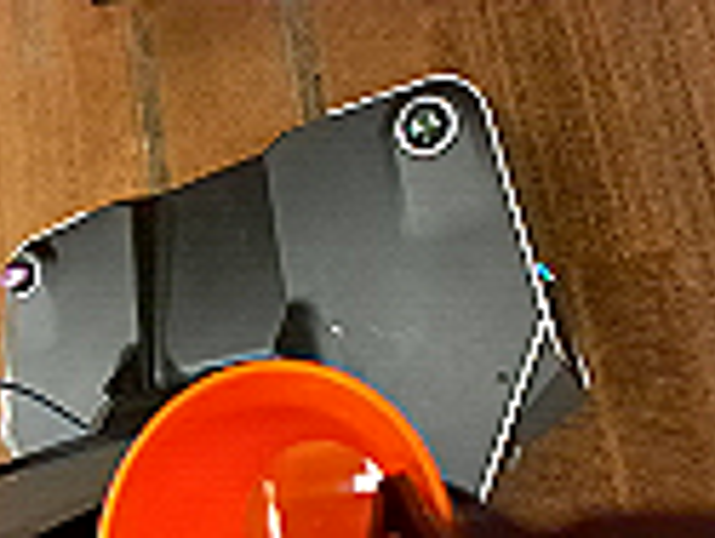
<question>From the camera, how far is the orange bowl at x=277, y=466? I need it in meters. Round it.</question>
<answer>0.18</answer>
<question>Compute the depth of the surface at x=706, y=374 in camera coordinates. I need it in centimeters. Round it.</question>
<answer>63</answer>
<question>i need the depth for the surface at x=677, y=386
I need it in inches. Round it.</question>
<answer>25</answer>
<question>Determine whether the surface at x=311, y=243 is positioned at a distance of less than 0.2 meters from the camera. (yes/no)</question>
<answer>No</answer>
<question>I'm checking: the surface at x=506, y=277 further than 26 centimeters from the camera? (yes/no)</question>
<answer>Yes</answer>
